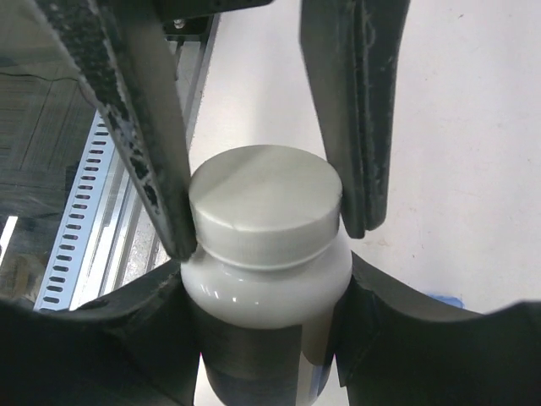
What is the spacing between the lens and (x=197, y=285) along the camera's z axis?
8.8cm

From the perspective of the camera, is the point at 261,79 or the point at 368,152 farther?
the point at 261,79

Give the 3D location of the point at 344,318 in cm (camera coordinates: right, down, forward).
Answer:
(2.2, 3.4, 9.9)

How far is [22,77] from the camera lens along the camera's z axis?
1299 millimetres

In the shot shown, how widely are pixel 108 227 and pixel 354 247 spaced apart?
0.248 m

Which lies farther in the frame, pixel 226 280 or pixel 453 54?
pixel 453 54

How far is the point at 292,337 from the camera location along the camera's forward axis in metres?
0.089

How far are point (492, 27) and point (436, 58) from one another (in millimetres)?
69

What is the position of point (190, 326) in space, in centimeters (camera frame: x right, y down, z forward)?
(-2.6, 3.9, 10.5)

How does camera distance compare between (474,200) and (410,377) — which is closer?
(410,377)

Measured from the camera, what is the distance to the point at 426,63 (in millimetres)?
342

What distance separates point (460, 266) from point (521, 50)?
0.775 feet

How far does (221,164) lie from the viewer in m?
0.089

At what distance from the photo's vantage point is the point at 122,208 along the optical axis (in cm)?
34.3

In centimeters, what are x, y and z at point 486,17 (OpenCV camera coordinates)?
(23.0, -20.1, 34.9)

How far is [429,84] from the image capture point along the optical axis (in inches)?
13.20

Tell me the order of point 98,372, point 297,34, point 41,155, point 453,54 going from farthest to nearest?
point 41,155 > point 297,34 > point 453,54 > point 98,372

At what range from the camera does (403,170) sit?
0.313 metres

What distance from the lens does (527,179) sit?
29.6 centimetres

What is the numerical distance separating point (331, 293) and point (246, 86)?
0.320 meters

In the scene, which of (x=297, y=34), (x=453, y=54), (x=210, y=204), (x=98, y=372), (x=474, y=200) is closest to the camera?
(x=98, y=372)

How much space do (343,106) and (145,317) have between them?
0.207 ft

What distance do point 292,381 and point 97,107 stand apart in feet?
0.308
